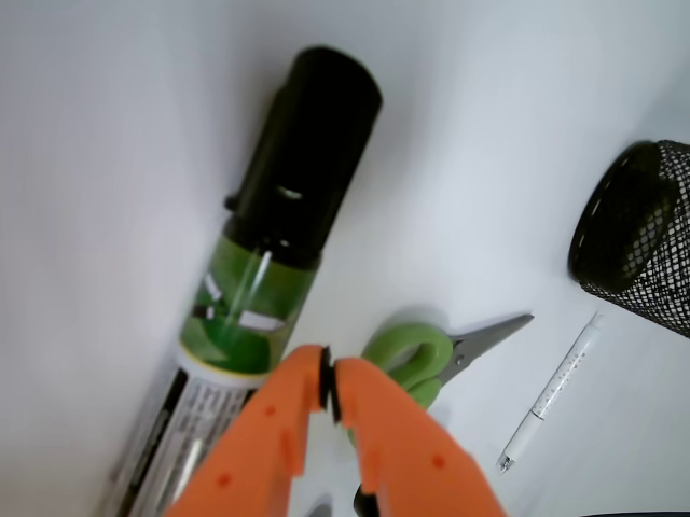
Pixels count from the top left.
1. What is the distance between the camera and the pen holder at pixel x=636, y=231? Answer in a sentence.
The distance between the lens and the pen holder at pixel x=636, y=231 is 172 mm.
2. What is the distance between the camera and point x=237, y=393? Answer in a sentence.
The distance between the lens and point x=237, y=393 is 70 mm.
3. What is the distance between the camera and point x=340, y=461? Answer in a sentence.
The distance between the lens and point x=340, y=461 is 137 mm.
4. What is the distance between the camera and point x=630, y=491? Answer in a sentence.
The distance between the lens and point x=630, y=491 is 618 mm.
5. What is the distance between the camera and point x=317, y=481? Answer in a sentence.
The distance between the lens and point x=317, y=481 is 133 mm.
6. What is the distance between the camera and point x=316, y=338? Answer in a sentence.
The distance between the lens and point x=316, y=338 is 102 mm.
